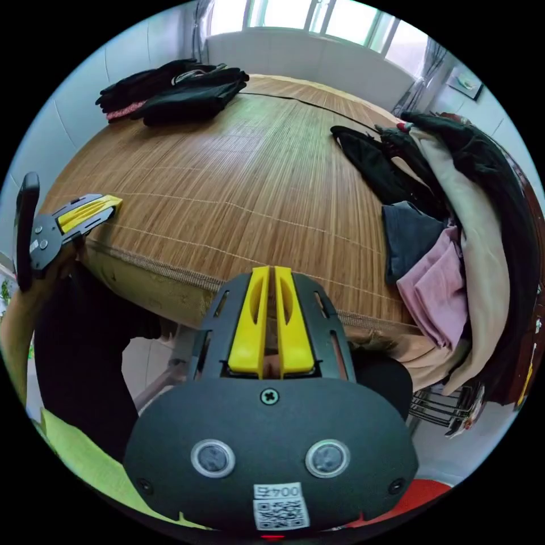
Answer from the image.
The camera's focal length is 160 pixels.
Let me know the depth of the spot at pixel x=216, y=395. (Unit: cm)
4.4 centimetres
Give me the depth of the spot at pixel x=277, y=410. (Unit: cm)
4.1 centimetres
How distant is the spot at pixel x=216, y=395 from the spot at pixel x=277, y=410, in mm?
21 millimetres
